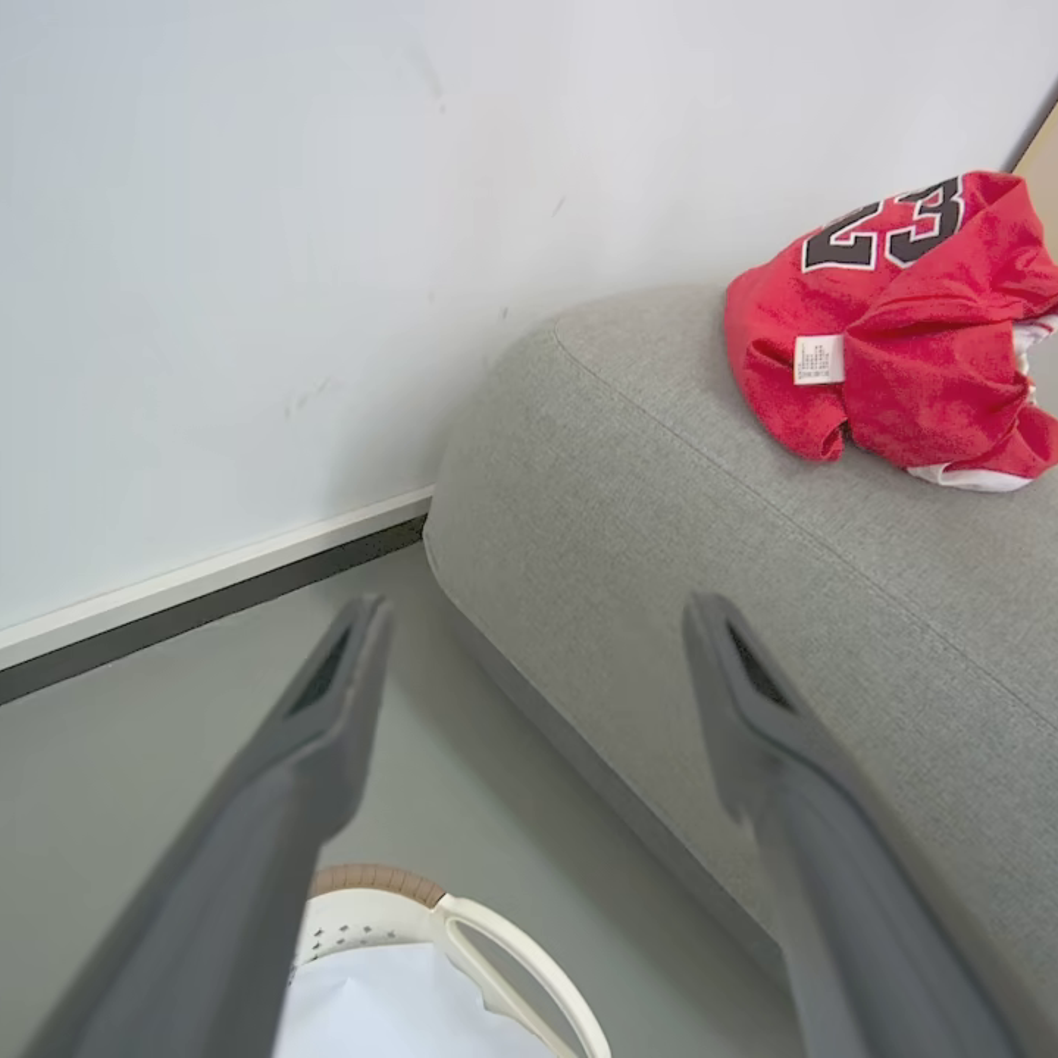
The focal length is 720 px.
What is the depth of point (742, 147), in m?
0.714
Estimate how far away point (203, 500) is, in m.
0.537
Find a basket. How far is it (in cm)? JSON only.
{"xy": [453, 917], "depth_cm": 35.9}
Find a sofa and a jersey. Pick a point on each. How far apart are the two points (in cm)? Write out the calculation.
Sofa: at (902, 632), depth ≈ 36.4 cm
Jersey: at (902, 340), depth ≈ 39.1 cm
Gap across the image ≈ 15.8 cm
Depth gap = 39.1 - 36.4 = 2.7 cm
Total distance = √(gap across the image² + depth gap²) = √(15.8² + 2.7²) = 16.0 cm
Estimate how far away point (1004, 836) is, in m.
0.338
